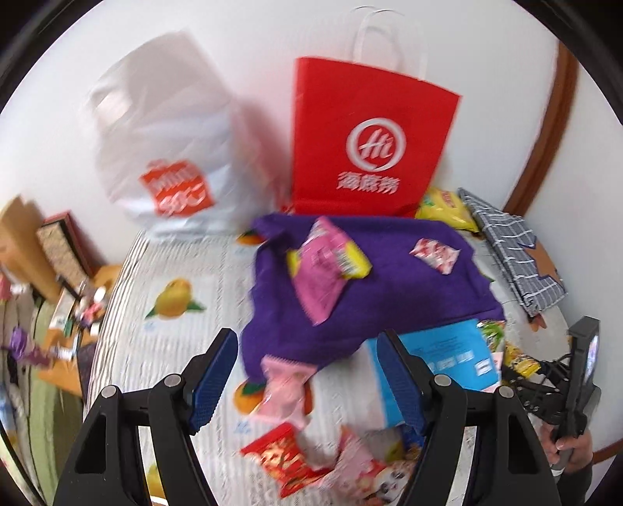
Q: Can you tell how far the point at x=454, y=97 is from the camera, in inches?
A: 8.7 in
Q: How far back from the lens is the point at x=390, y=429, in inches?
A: 8.0 in
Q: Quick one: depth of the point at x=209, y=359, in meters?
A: 0.084 m
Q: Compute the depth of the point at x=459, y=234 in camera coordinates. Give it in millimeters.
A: 385 mm
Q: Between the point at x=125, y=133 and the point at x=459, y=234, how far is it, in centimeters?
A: 53.2 cm
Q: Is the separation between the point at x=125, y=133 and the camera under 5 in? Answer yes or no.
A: no
